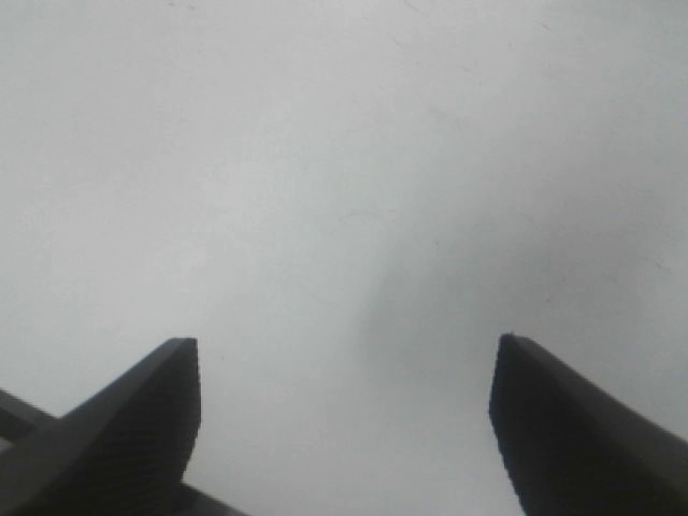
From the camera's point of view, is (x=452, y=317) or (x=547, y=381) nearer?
(x=547, y=381)

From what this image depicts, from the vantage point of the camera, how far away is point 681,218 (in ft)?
0.83

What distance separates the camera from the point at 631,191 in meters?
0.26

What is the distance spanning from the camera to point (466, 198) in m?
0.26

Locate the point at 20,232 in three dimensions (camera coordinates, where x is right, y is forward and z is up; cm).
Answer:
(-16.6, 27.9, 0.2)

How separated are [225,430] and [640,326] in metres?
0.21

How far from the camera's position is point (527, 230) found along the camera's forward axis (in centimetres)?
25.9

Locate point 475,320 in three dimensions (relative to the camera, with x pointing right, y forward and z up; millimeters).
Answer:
(64, 261, -41)

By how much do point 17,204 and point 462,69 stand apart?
0.23 m

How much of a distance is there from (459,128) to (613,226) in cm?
8.6

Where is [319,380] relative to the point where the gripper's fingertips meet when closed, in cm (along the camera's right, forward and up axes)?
(-1.2, 14.7, -4.0)

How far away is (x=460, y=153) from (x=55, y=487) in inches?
8.97

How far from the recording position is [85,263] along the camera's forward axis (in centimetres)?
27.6

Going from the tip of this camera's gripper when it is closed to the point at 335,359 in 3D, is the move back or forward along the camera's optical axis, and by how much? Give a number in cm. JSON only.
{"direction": "forward", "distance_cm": 14.6}

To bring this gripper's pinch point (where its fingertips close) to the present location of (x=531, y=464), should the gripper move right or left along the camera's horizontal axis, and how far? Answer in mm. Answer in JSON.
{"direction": "right", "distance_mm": 35}

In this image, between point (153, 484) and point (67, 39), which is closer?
point (153, 484)

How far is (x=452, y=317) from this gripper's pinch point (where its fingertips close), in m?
0.15

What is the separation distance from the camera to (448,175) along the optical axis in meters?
0.26

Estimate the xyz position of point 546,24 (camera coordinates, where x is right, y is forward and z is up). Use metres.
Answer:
(0.096, 0.258, 0.101)

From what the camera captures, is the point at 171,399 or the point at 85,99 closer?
the point at 171,399

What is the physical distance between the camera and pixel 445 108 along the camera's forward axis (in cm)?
26.1

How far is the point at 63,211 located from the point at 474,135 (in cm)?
21.0

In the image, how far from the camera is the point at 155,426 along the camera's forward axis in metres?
0.10

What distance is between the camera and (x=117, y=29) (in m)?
0.27

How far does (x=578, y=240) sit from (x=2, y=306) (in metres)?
0.29
